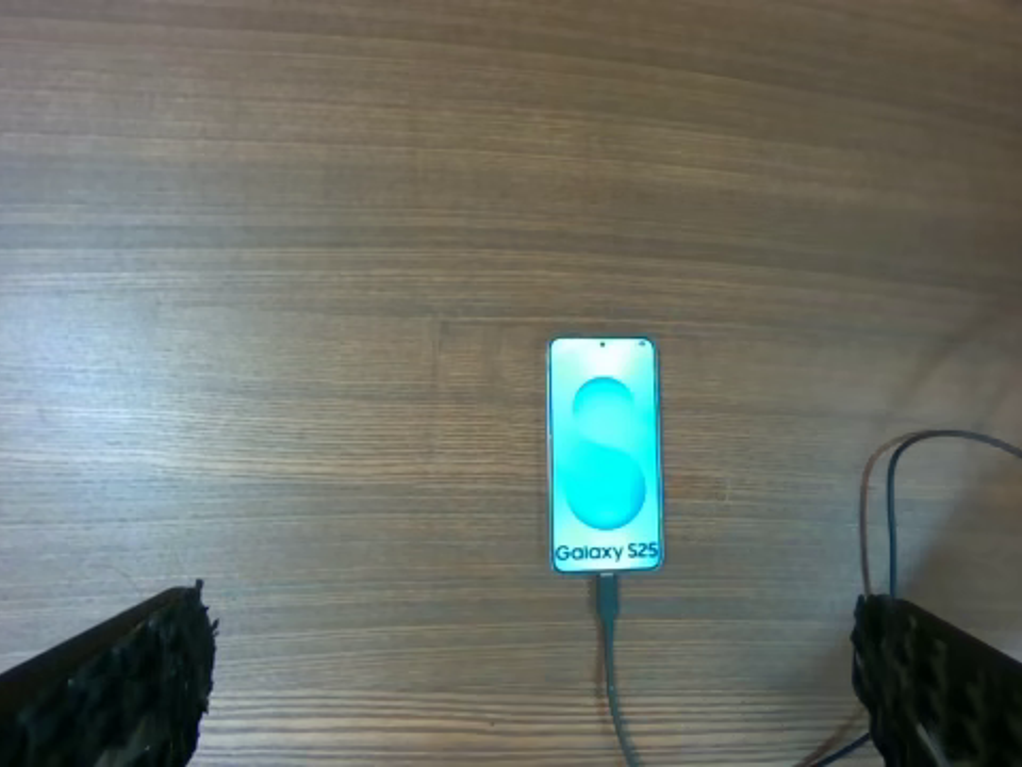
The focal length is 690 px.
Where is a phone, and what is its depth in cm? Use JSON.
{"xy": [603, 369], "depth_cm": 43.7}
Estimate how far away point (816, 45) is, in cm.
49.9
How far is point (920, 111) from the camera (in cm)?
50.8
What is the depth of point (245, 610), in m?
0.39
